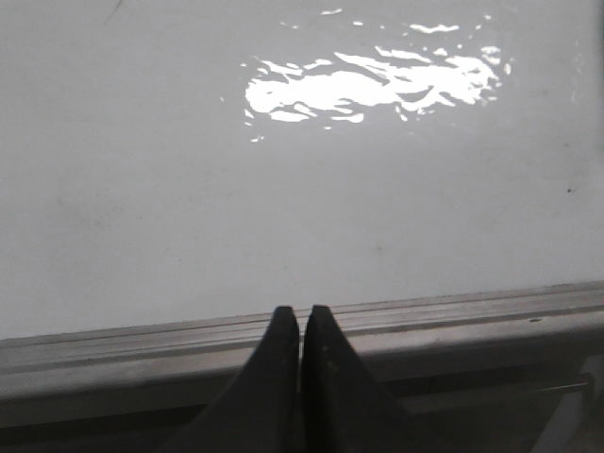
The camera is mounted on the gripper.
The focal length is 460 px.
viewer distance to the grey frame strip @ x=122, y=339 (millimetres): 152
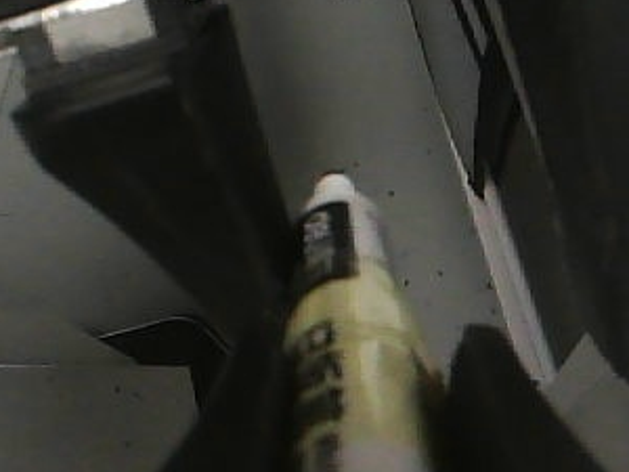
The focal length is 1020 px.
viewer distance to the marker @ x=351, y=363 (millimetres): 104
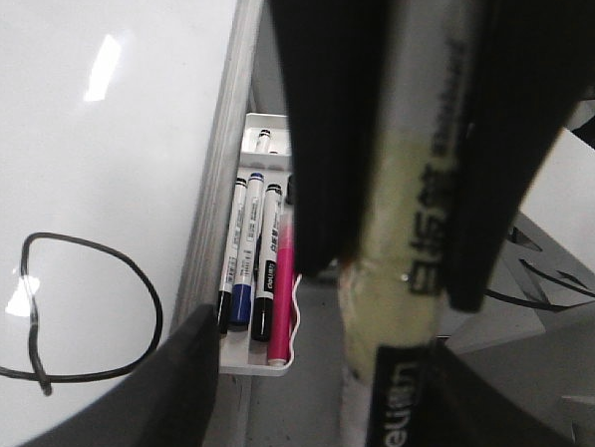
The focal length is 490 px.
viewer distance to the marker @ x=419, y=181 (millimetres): 74
